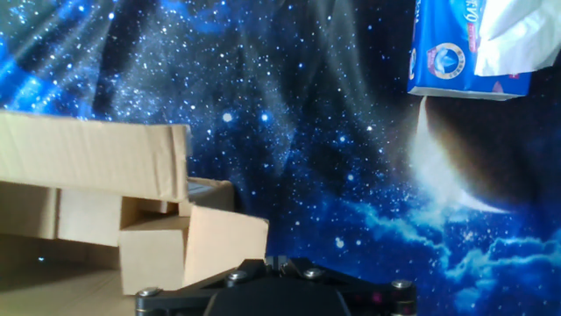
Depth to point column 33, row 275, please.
Around 39 cm
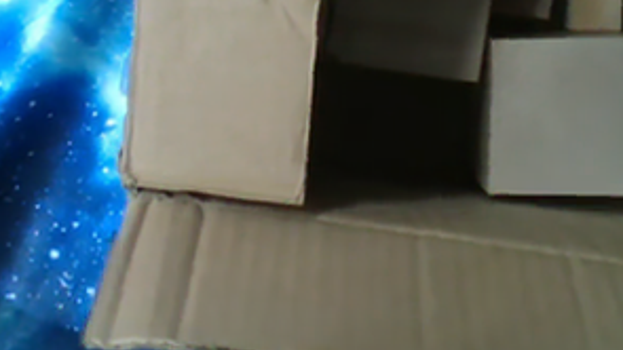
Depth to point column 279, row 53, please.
Around 28 cm
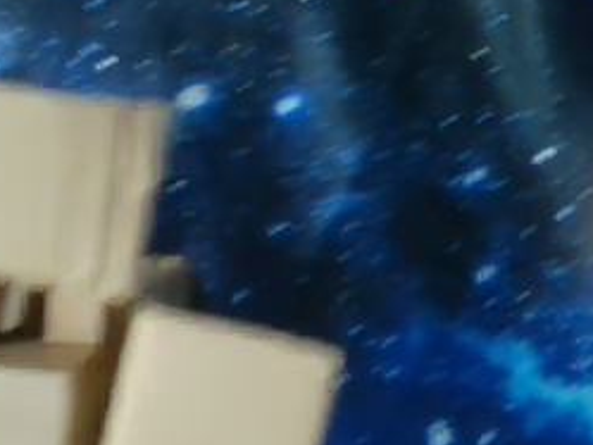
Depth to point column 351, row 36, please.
Around 43 cm
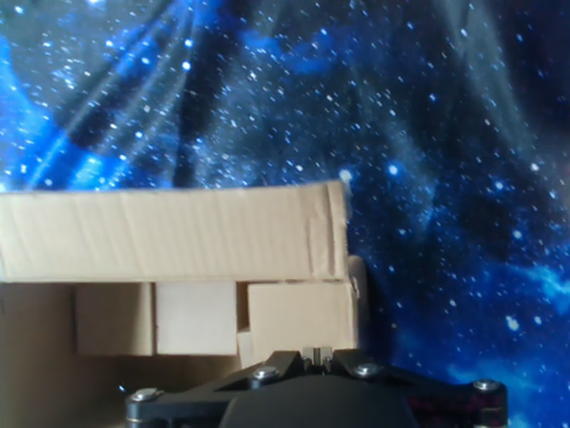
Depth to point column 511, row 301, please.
Around 40 cm
